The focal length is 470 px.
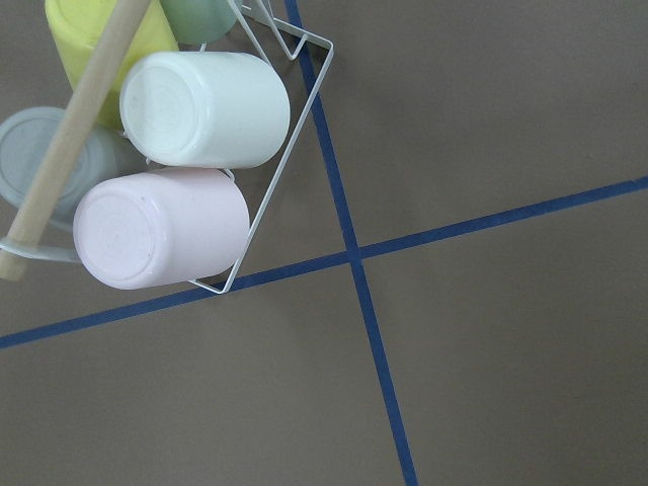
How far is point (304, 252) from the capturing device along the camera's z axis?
0.391 metres

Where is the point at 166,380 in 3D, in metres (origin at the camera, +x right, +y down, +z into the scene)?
(-0.131, 0.111, 0.390)

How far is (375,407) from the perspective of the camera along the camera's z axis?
381 mm

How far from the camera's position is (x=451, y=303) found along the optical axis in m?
0.382

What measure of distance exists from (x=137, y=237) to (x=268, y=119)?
10.6cm

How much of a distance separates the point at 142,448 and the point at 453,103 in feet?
1.261

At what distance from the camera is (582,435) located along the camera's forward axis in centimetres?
37.1

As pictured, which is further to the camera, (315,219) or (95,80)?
(315,219)

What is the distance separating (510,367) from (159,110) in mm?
317

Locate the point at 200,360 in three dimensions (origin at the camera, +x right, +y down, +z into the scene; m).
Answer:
(-0.102, 0.095, 0.390)

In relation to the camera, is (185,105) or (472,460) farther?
(472,460)

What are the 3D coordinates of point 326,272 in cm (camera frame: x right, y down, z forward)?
(0.2, 2.2, 38.9)

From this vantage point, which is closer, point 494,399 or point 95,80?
point 95,80

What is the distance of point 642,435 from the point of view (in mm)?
369

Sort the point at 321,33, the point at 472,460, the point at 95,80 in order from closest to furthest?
the point at 95,80, the point at 472,460, the point at 321,33

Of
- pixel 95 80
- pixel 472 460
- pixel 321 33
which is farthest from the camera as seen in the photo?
pixel 321 33

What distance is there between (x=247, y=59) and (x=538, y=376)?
1.050ft

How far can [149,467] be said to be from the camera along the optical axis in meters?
0.387

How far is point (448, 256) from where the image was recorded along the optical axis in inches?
15.13

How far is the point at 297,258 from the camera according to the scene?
391 mm

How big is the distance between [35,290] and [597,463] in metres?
0.482

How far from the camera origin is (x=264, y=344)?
0.388m

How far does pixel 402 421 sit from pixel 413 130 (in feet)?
0.782
